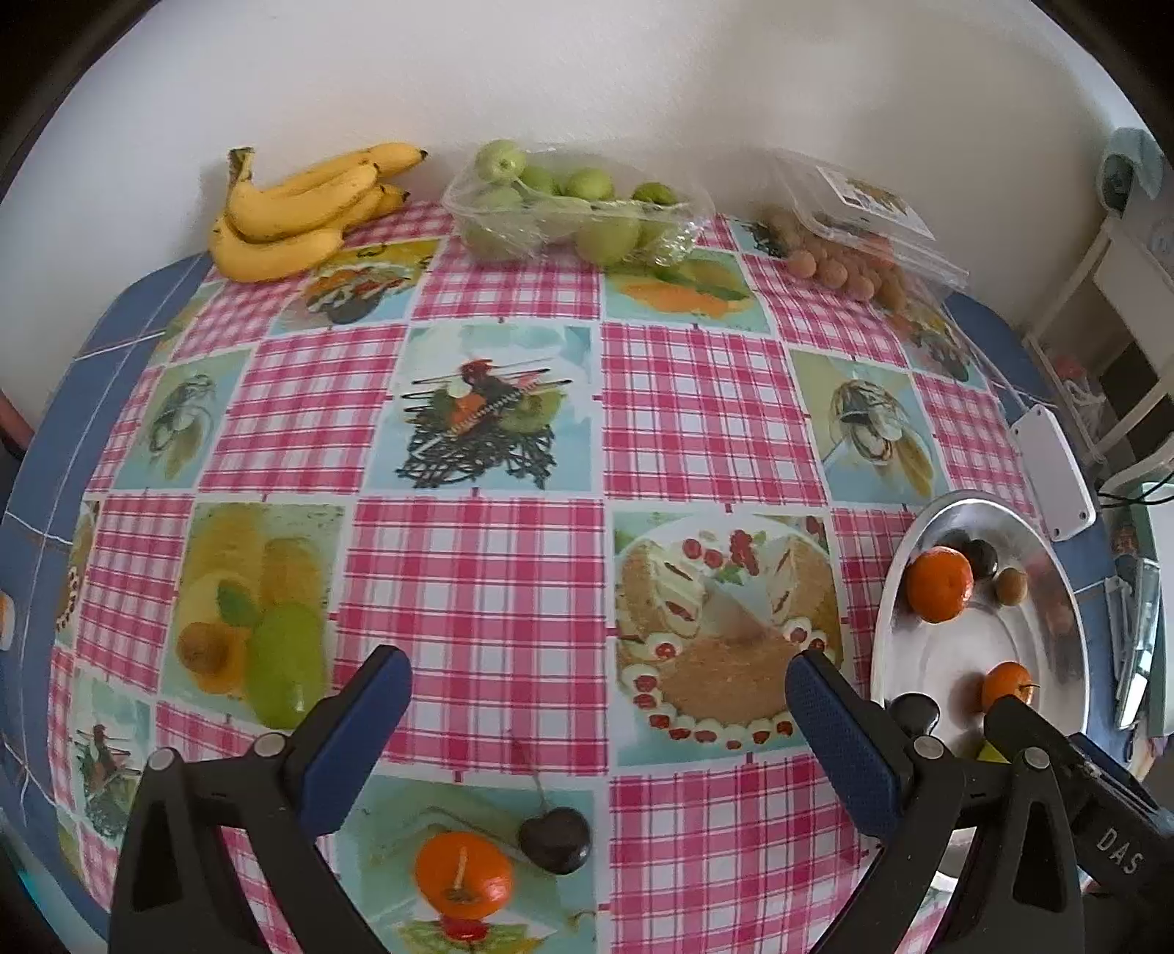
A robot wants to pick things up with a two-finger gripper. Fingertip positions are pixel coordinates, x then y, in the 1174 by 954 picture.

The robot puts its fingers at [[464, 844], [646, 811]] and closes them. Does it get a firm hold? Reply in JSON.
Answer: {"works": true}

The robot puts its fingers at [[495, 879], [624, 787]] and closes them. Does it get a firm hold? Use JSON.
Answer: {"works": true}

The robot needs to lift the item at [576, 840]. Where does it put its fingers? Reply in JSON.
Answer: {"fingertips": [[492, 832], [616, 837]]}

